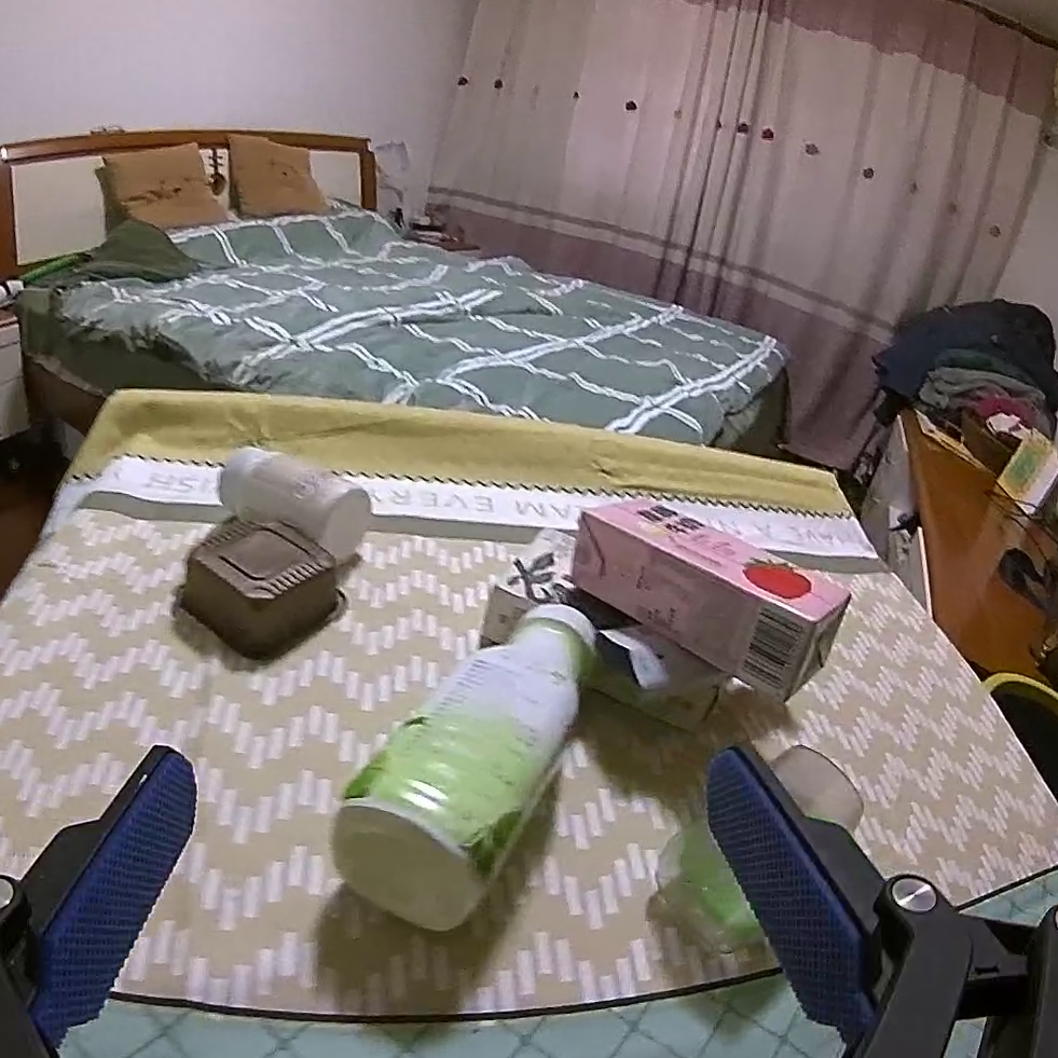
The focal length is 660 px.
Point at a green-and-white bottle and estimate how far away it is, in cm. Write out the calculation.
Pixel: (481, 742)
Edges: (412, 718), (541, 798)
Span in pixels = sqrt((541 - 412)^2 + (798 - 718)^2) = 152 px
Physical span: about 4.9 cm
Distance = focal length * physical span / span in pixels = 660 * 4.9 / 152 = 21.3 cm
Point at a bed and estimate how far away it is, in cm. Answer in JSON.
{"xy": [408, 330], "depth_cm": 139.0}
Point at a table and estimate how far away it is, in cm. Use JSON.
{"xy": [38, 688], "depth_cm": 26.0}
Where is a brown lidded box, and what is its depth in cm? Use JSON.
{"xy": [260, 582], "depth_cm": 30.1}
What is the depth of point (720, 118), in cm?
240.1
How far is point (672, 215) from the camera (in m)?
2.77
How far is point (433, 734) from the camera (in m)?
0.20
